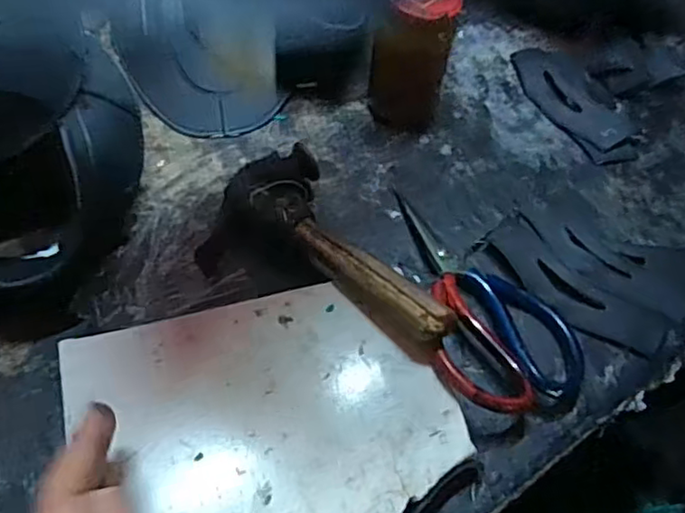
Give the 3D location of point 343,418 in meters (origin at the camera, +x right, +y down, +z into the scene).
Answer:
(0.001, 0.094, 0.369)

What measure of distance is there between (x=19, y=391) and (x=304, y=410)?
178mm

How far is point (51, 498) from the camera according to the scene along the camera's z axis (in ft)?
0.830

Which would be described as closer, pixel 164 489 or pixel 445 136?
pixel 164 489

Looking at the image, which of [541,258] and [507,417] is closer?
[507,417]

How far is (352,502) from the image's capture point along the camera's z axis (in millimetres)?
343

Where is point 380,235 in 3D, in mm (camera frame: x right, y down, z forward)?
(28, -16, 472)

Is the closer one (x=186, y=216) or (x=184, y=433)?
(x=184, y=433)

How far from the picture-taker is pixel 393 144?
526 mm

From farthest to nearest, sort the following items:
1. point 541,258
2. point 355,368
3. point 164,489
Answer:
point 541,258
point 355,368
point 164,489

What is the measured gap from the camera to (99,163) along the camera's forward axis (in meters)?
0.415

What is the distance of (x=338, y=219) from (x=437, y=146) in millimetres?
115

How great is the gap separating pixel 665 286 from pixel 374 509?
0.264 meters

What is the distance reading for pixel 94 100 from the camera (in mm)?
426

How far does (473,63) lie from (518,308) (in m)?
0.262

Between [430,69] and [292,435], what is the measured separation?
1.056 ft

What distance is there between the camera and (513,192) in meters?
0.493

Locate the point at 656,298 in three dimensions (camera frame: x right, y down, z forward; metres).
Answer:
(0.220, 0.029, 0.444)

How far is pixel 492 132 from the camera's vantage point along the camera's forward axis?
542 mm

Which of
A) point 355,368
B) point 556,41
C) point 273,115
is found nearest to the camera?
point 355,368

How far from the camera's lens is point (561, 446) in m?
0.390

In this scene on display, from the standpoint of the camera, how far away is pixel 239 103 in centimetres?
53.1

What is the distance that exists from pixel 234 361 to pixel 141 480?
0.083m
